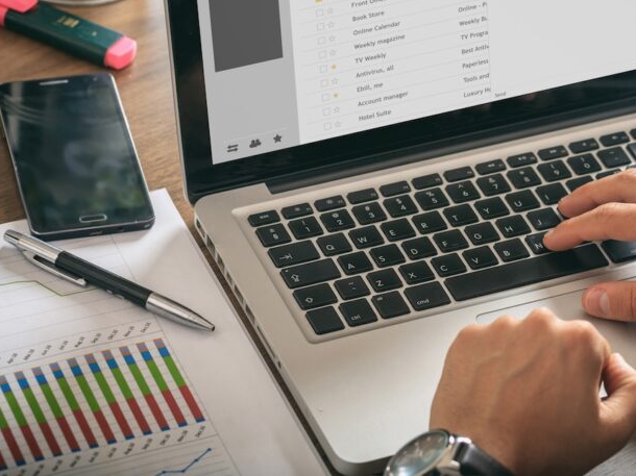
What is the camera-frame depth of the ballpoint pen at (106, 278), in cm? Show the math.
Edges: (4, 238), (213, 331)
Physical size parallel to the image plane ≈ 12.2 cm
Size in the image = √((213 - 4)² + (331 - 238)²) = 229 px
Focal length ≈ 2410 px
Depth = focal length · physical size / size in the image = 2410 · 12.2 / 229 = 128.4 cm
